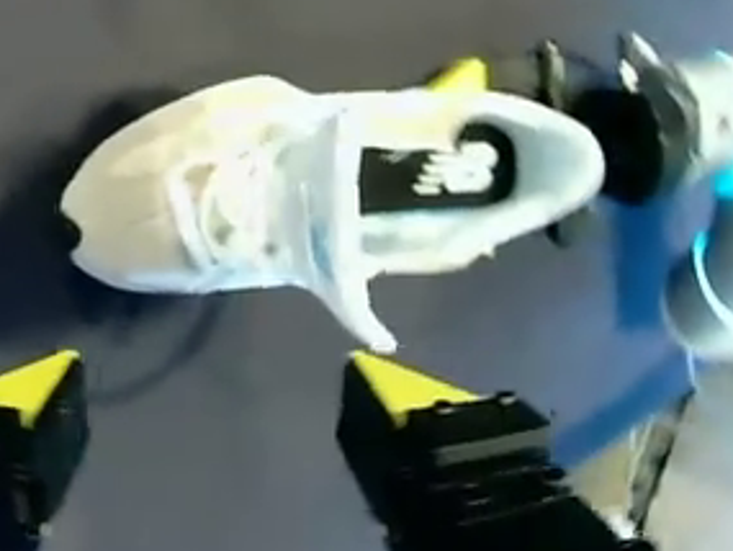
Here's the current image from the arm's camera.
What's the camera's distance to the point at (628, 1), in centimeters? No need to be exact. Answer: Depth: 45 centimeters.
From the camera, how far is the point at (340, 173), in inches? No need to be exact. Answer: It's roughly 9 inches from the lens.
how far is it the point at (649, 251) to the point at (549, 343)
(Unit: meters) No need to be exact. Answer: About 0.17 meters apart.
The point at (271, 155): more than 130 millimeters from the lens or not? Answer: Yes
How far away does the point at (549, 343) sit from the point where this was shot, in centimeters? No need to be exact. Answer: Roughly 47 centimeters from the viewpoint.
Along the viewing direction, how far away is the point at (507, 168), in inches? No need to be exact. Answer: Roughly 14 inches from the viewpoint.
